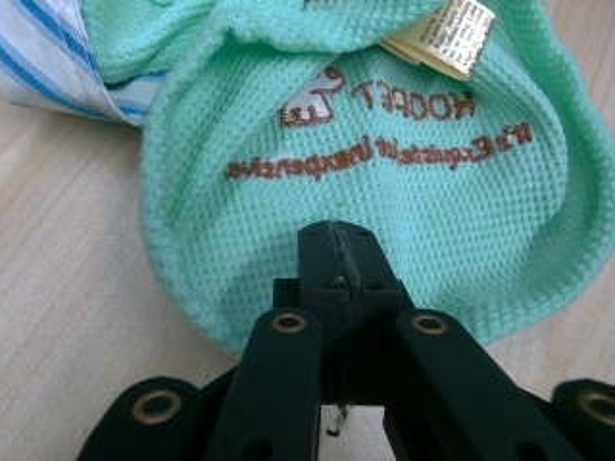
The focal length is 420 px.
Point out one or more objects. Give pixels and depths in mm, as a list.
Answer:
- small sewn-in label [444,33]: 116 mm

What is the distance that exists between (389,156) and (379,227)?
0.060 feet

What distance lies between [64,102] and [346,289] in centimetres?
8.3

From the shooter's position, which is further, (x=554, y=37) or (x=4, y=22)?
(x=554, y=37)

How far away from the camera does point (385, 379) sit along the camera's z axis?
3.07 inches

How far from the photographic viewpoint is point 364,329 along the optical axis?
7.6cm

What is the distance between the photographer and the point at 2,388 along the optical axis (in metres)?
0.094

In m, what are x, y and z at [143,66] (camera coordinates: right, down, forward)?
(-0.038, -0.038, 0.094)

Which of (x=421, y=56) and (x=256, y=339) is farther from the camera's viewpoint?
(x=421, y=56)

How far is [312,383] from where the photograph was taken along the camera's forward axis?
0.057 meters

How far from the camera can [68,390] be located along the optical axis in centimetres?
9.6

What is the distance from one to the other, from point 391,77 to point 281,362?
8.4cm

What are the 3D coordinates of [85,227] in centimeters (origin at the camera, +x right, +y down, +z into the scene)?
(-5.8, -0.1, 10.8)

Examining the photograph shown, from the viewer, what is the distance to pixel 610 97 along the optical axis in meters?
0.154

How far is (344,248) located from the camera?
0.090 m

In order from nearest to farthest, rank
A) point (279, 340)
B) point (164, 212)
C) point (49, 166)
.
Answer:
point (279, 340), point (164, 212), point (49, 166)

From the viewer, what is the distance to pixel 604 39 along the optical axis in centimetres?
16.3

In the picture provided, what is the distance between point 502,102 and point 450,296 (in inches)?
2.26
